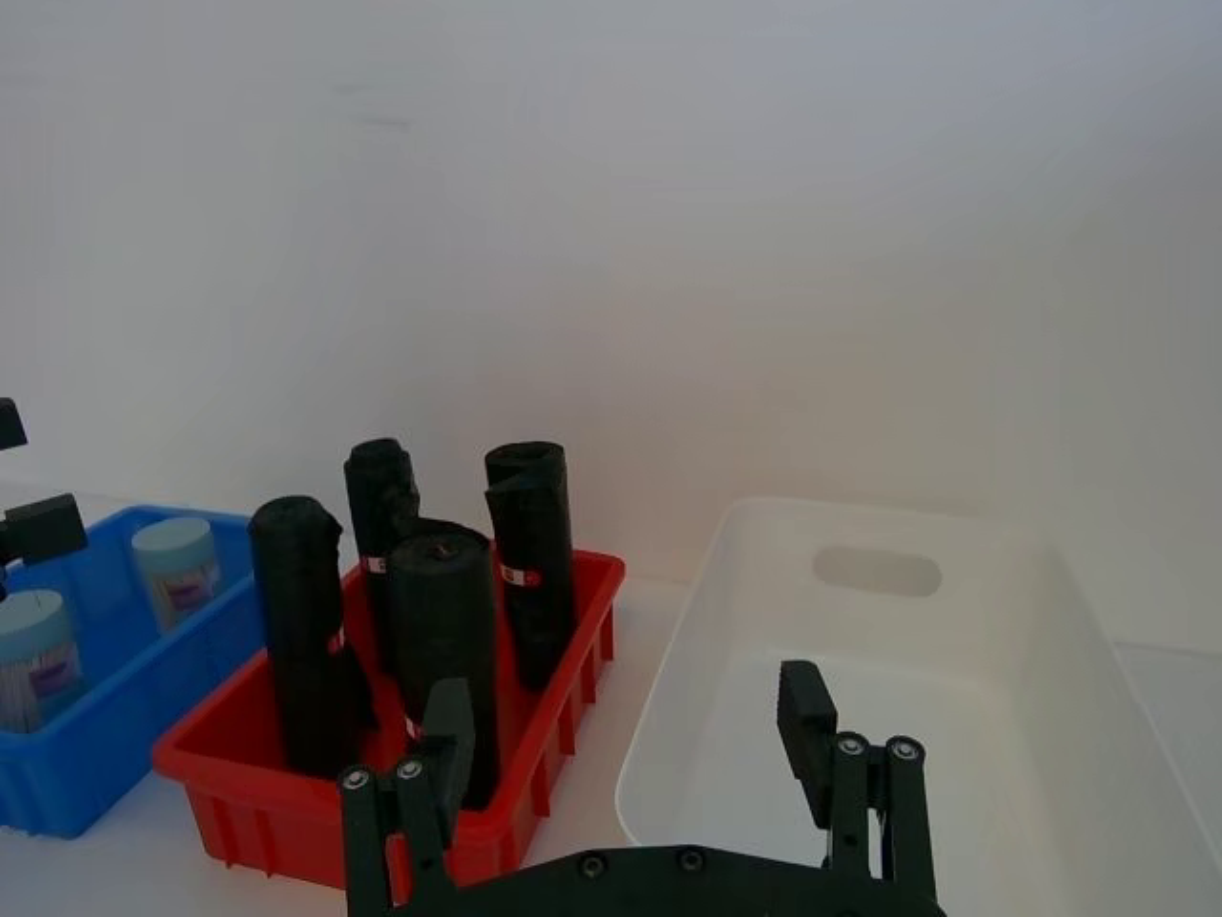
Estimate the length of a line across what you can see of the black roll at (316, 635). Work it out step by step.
True size ≈ 3.7 cm
Edge pixels: (268, 645), (343, 631)
Apparent size = √((343 - 268)² + (645 - 631)²) = 76 px
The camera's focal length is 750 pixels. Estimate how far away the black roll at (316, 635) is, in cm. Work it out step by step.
Distance from the camera = focal length · true size / apparent size = 750 · 3.7 / 76 = 36.5 cm
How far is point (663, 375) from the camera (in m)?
0.559
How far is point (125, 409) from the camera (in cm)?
72.3
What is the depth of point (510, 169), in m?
0.535
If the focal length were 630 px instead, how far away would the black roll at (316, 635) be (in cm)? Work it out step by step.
Distance from the camera = focal length · true size / apparent size = 630 · 3.7 / 76 = 30.7 cm
